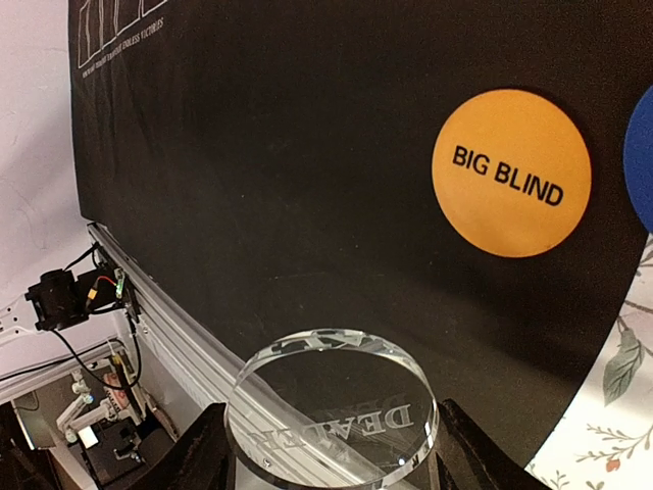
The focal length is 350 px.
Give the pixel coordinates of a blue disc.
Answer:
(642,158)

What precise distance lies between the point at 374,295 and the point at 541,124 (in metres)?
0.089

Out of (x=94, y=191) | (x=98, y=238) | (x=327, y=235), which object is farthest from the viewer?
(x=98, y=238)

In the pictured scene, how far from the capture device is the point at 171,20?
182mm

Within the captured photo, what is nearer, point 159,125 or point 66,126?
point 159,125

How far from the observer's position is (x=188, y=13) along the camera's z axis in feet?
0.552

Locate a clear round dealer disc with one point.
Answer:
(332, 403)

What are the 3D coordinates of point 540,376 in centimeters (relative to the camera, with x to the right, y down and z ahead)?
(7.2, 4.5, 9.7)

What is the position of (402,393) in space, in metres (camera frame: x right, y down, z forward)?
(0.018, 0.037, 0.078)

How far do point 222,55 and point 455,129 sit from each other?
128mm

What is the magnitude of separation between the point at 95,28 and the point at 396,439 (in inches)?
19.66

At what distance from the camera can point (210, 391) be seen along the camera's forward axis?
1.088 ft

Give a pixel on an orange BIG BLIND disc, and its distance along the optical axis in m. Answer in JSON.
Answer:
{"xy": [510, 173], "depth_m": 0.087}

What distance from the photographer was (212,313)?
0.254 meters

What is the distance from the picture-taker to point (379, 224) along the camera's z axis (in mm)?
126

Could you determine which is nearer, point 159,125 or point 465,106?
point 465,106

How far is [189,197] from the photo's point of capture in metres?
0.223

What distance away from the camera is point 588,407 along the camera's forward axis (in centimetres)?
8.6

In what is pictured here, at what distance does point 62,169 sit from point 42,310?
0.303m

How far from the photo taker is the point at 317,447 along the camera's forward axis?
0.242 feet
